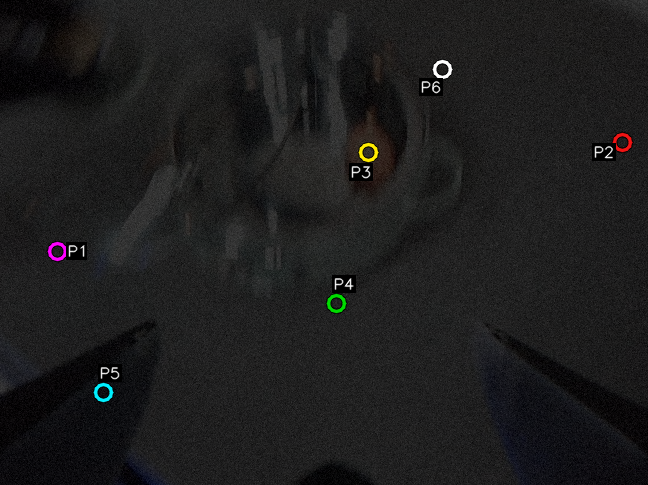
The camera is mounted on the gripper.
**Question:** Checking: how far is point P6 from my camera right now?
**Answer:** 61.1 centimeters.

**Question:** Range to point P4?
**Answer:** 50.5 centimeters.

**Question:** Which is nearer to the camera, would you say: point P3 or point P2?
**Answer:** Point P3.

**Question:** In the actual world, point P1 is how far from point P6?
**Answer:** 47.8 centimeters.

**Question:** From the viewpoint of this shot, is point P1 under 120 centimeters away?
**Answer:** Yes.

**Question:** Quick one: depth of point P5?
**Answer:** 10.0 centimeters.

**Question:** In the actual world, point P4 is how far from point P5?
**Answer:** 41.0 centimeters.

